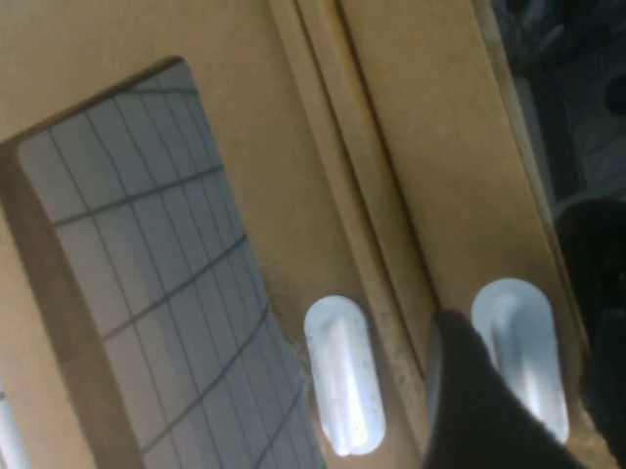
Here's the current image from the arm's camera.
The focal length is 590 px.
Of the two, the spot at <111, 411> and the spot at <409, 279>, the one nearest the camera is the spot at <409, 279>.
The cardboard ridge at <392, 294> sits 13.5cm from the camera.
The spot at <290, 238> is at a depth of 14.3cm.
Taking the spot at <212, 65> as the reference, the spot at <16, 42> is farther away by 2.5cm.
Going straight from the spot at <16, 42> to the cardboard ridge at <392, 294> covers 12.5cm.
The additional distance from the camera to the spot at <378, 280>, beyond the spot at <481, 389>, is 5.1cm.
